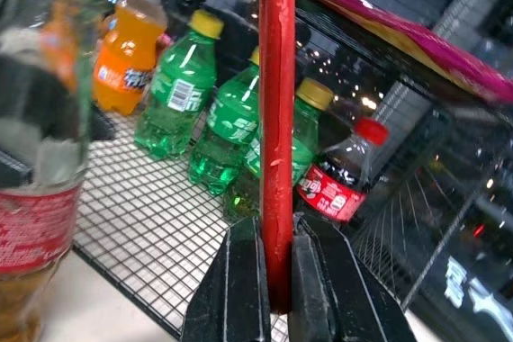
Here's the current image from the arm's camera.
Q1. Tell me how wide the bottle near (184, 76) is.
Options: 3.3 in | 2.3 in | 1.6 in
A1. 2.3 in

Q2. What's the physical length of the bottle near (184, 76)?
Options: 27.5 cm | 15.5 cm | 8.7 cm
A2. 15.5 cm

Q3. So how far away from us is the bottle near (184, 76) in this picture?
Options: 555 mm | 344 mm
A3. 344 mm

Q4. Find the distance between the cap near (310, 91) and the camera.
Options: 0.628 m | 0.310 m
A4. 0.310 m

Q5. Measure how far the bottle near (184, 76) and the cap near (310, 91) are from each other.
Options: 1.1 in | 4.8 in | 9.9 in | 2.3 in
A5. 4.8 in

